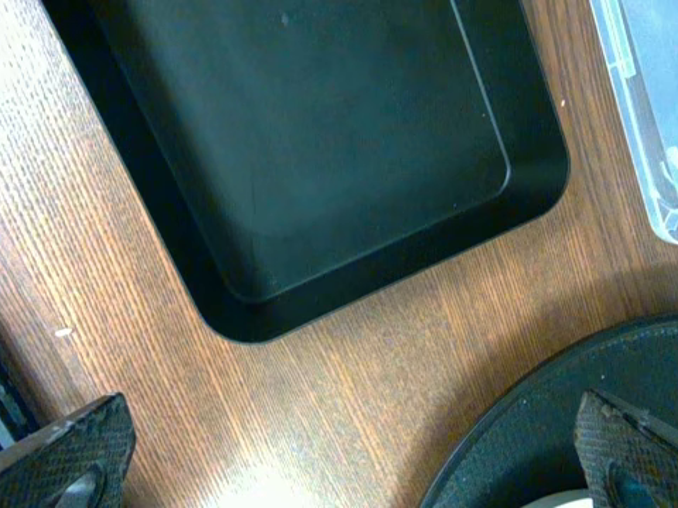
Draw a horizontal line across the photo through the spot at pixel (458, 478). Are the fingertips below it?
no
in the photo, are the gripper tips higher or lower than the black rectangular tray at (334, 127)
lower
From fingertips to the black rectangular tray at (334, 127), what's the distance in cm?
17.4cm
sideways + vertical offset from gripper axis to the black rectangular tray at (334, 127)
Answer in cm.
left: 1.3cm, up: 2.7cm
